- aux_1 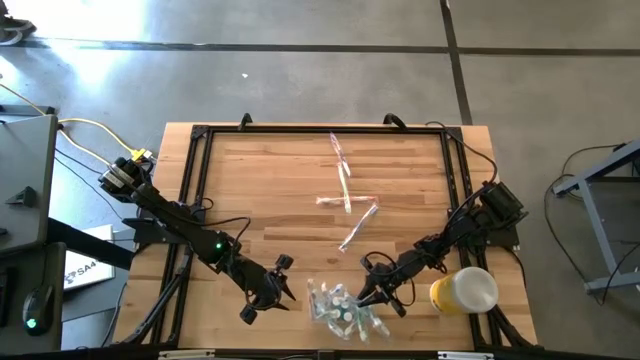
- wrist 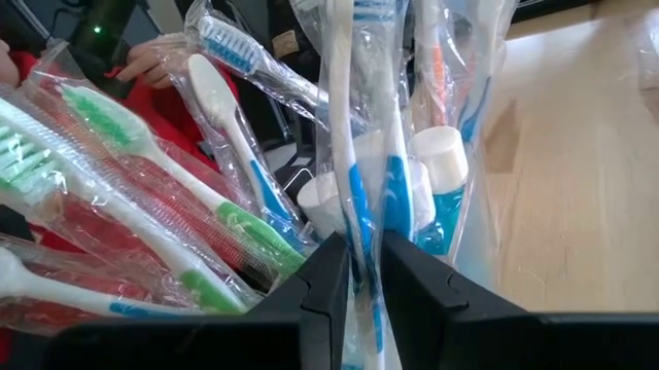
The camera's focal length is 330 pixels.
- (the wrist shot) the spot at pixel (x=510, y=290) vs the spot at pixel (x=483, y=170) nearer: spot at pixel (x=510, y=290)
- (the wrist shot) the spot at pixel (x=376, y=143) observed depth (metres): 0.097
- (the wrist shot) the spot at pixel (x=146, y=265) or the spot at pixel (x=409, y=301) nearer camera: spot at pixel (x=409, y=301)
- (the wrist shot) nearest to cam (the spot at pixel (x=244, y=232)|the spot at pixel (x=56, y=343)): spot at pixel (x=56, y=343)
